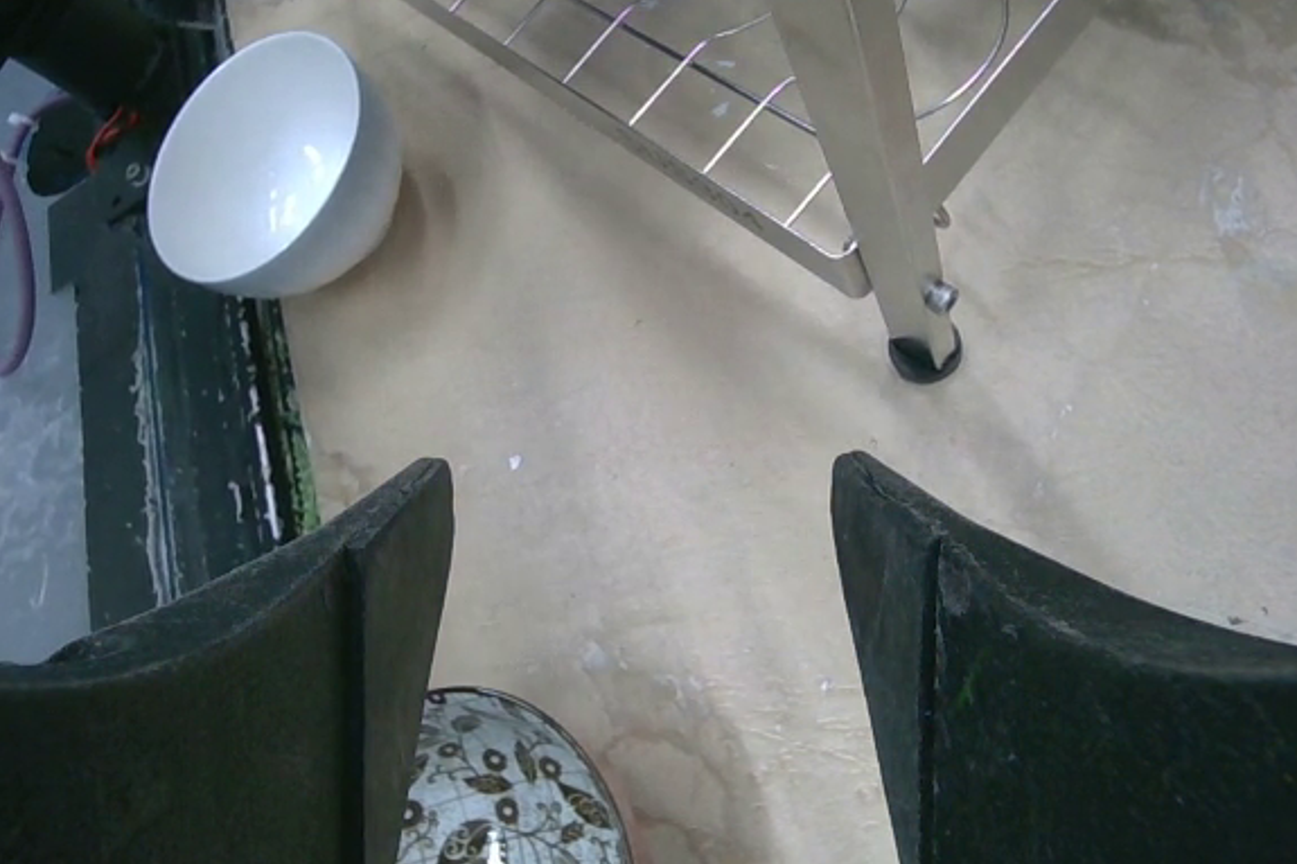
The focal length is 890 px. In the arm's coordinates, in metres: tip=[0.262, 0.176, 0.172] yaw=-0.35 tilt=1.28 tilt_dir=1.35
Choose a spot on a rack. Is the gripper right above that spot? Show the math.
Rack: pixel (819, 82)
Spot straight below the gripper: (838, 581)
Gap right in the picture ≈ 0.036 m (measured in the arm's xy plane; from this camera angle, the point appears left of the landing spot)
Gap up in the picture ≈ 0.067 m
Picture right, in the arm's axes = (cos(yaw), sin(yaw)) = (cos(-0.35), sin(-0.35)) = (0.939, -0.343)
Picture up, in the arm's axes = (-sin(yaw), cos(yaw)) = (0.343, 0.939)
Move = gap right × picture right + gap up × picture up = 0.036 × (0.939, -0.343) + 0.067 × (0.343, 0.939) = (0.057, 0.051) m
New position = tip + move = (0.262, 0.176) + (0.057, 0.051) = (0.319, 0.227) m
Length of the move = √(0.057² + 0.051²) = 0.076 m
Lined up (within 0.02 m)? 0.076 ≥ 0.02, so no
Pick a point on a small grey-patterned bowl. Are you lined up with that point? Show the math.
Small grey-patterned bowl: pixel (515, 820)
Spot straight below the gripper: (838, 581)
Gap right in the picture ≈ -0.113 m
Gap up in the picture ≈ -0.074 m
Picture right, in the arm's axes = (cos(yaw), sin(yaw)) = (cos(-0.35), sin(-0.35)) = (0.939, -0.343)
Picture up, in the arm's axes = (-sin(yaw), cos(yaw)) = (0.343, 0.939)
Move = gap right × picture right + gap up × picture up = -0.113 × (0.939, -0.343) + (-0.074) × (0.343, 0.939) = (-0.131, -0.031) m
New position = tip + move = (0.262, 0.176) + (-0.131, -0.031) = (0.131, 0.145) m
Length of the move = √((-0.131)² + (-0.031)²) = 0.135 m
Lined up (within 0.02 m)? 0.135 ≥ 0.02, so no
